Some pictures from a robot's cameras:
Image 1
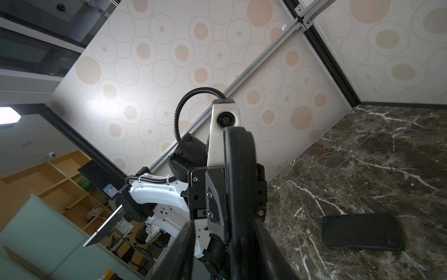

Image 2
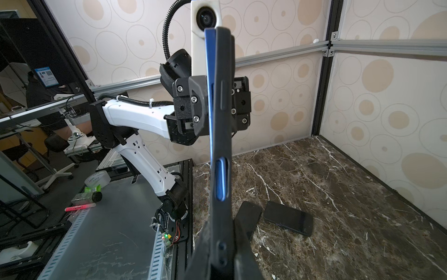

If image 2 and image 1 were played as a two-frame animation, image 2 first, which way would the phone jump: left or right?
Right
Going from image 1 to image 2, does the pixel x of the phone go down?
Yes
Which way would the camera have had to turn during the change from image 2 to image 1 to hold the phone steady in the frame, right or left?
Right
